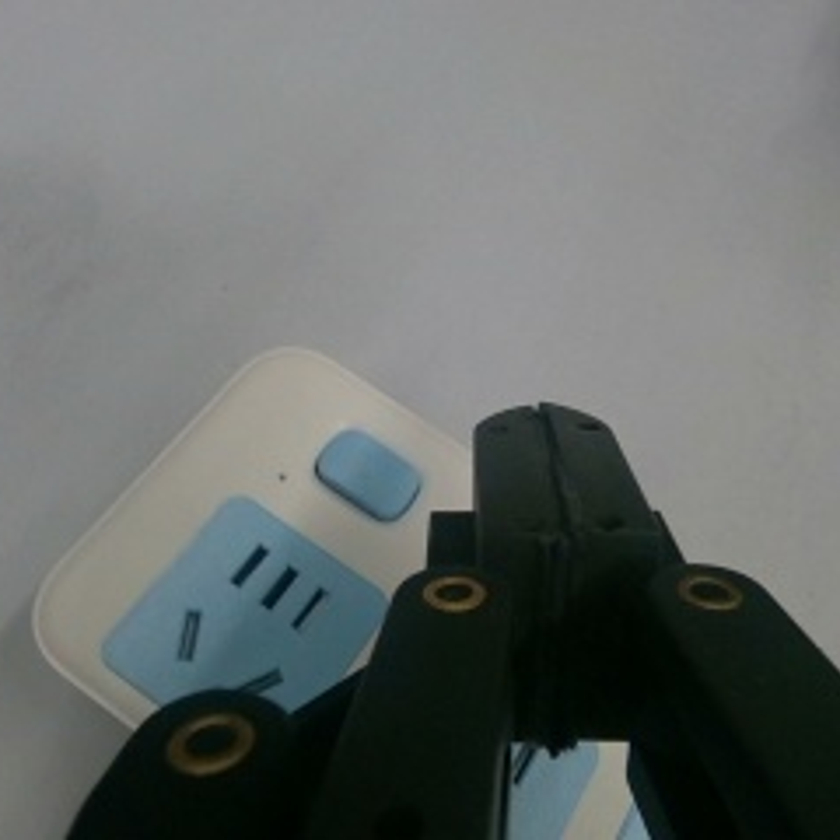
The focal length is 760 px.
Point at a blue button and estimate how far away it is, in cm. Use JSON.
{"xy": [365, 470], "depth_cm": 14.1}
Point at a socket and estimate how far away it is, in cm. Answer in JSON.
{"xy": [257, 617], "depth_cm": 12.8}
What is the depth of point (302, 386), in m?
0.148
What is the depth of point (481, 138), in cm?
22.0
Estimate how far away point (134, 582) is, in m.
0.127
